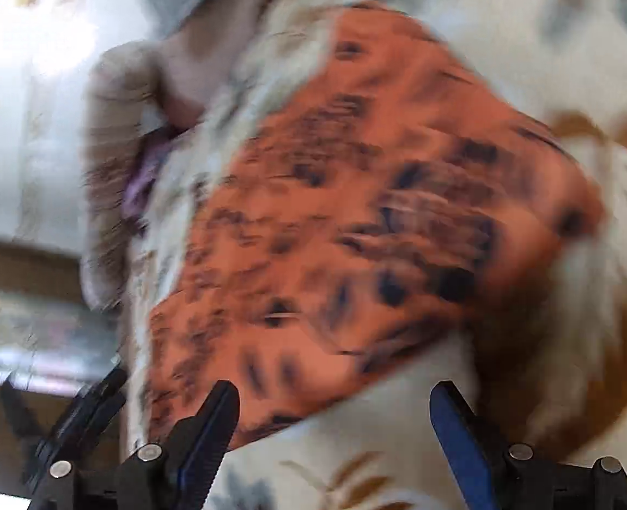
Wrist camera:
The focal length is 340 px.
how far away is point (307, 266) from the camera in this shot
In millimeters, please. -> 177 mm
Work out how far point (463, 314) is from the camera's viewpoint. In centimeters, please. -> 11.4 cm
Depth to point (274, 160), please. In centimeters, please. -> 26.3 cm
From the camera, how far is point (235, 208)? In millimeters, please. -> 295 mm
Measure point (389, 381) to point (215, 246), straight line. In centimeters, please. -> 21.5 cm
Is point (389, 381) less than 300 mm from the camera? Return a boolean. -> True
